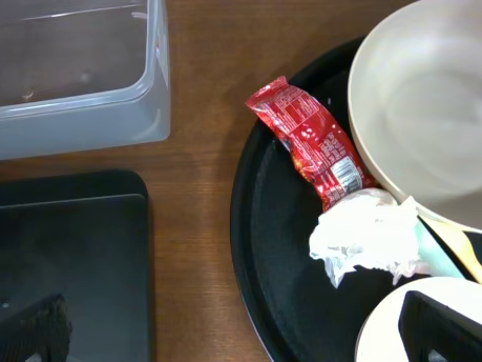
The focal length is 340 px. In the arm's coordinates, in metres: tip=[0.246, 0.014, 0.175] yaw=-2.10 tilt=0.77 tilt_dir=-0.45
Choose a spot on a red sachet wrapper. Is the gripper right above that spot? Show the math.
Red sachet wrapper: pixel (295, 116)
Spot straight below the gripper: (252, 303)
Offset right in the picture ≈ 0.036 m
Offset up in the picture ≈ 0.144 m
Picture right, in the arm's axes = (cos(yaw), sin(yaw)) = (cos(-2.10), sin(-2.10)) = (-0.505, -0.863)
Picture up, in the arm's axes = (-sin(yaw), cos(yaw)) = (0.863, -0.505)
Move = offset right × picture right + offset up × picture up = 0.036 × (-0.505, -0.863) + 0.144 × (0.863, -0.505) = (0.106, -0.104) m
Target = tip + move = (0.246, 0.014) + (0.106, -0.104) = (0.352, -0.090) m
Distance to move = √(0.106² + (-0.104)²) = 0.148 m
Lined up (within 0.02 m)? 0.148 ≥ 0.02, so no
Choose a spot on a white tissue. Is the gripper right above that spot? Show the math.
White tissue: pixel (363, 236)
Spot straight below the gripper: (252, 303)
Offset right in the picture ≈ 0.082 m
Offset up in the picture ≈ 0.047 m
Picture right, in the arm's axes = (cos(yaw), sin(yaw)) = (cos(-2.10), sin(-2.10)) = (-0.505, -0.863)
Picture up, in the arm's axes = (-sin(yaw), cos(yaw)) = (0.863, -0.505)
Move = offset right × picture right + offset up × picture up = 0.082 × (-0.505, -0.863) + 0.047 × (0.863, -0.505) = (-0.001, -0.095) m
Target = tip + move = (0.246, 0.014) + (-0.001, -0.095) = (0.245, -0.081) m
Distance to move = √((-0.001)² + (-0.095)²) = 0.095 m
Lined up (within 0.02 m)? 0.095 ≥ 0.02, so no
